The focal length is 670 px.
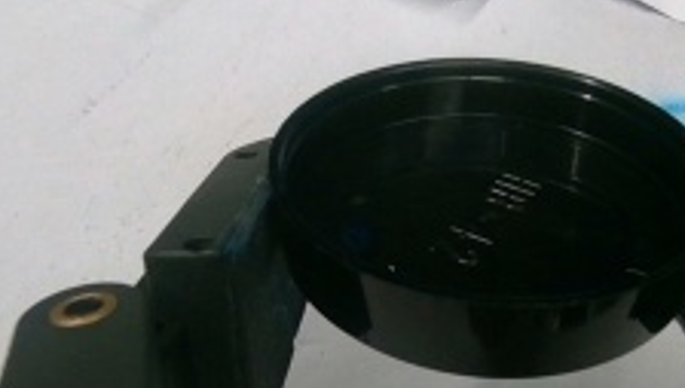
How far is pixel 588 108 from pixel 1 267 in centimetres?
15.5

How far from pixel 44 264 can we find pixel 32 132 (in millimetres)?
47

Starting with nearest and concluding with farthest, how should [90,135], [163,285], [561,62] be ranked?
1. [163,285]
2. [561,62]
3. [90,135]

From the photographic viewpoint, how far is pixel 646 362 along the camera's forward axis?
0.129 meters

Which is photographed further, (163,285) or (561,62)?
(561,62)

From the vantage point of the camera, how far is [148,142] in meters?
0.195

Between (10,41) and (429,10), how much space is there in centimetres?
13.5

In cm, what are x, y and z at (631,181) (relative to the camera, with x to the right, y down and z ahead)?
(3.9, -0.2, 8.6)

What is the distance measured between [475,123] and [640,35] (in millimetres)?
107

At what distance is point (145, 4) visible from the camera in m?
0.228

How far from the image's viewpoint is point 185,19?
22.0cm

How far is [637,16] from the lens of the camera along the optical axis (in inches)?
7.03

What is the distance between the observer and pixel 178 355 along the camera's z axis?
0.075 meters

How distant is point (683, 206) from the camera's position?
81 millimetres

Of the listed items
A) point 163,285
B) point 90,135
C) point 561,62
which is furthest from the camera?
point 90,135

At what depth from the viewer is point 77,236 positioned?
0.182 metres

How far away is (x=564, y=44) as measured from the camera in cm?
17.9

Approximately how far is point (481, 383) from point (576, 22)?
0.107m

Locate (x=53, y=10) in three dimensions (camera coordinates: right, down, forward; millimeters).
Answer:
(-93, -59, 236)

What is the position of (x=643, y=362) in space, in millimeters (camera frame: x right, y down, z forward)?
(63, 35, 129)

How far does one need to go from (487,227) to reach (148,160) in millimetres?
125

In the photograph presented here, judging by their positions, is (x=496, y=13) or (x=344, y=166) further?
(x=496, y=13)

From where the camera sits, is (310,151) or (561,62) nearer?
(310,151)
